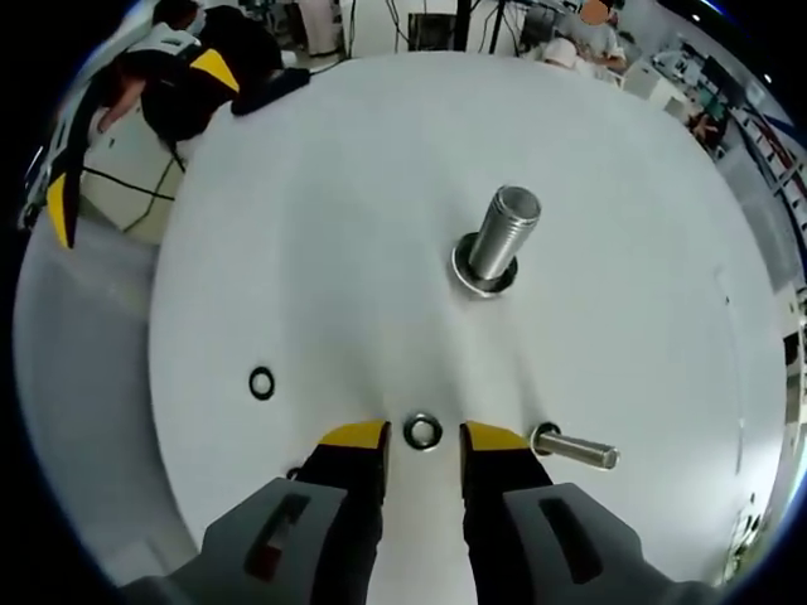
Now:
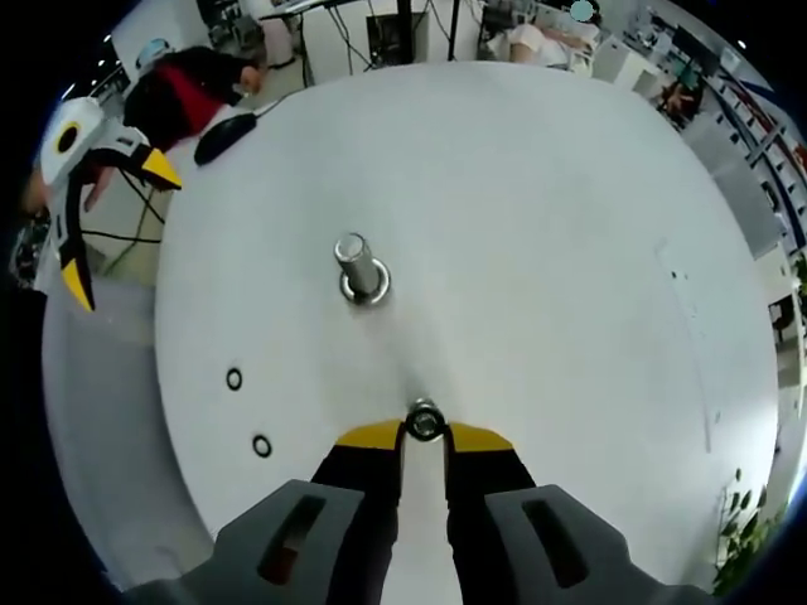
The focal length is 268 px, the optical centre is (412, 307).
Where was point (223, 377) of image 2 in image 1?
[245, 378]
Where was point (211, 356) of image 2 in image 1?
[218, 341]
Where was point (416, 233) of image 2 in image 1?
hidden
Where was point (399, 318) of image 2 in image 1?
[509, 316]
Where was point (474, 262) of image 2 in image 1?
[584, 260]
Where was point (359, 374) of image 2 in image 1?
[456, 389]
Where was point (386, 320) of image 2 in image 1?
[494, 317]
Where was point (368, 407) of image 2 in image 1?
hidden
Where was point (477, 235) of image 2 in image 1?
[582, 231]
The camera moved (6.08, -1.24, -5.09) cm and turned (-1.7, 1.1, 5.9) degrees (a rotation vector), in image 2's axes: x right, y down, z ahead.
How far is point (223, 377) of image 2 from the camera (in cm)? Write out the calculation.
Match in image 1: (245, 378)
Lens distortion: too large to triangulate
Depth by eye ≈ 18.0 cm
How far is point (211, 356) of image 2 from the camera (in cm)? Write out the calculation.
Match in image 1: (218, 341)
Lens distortion: too large to triangulate
Depth by eye ≈ 18.5 cm
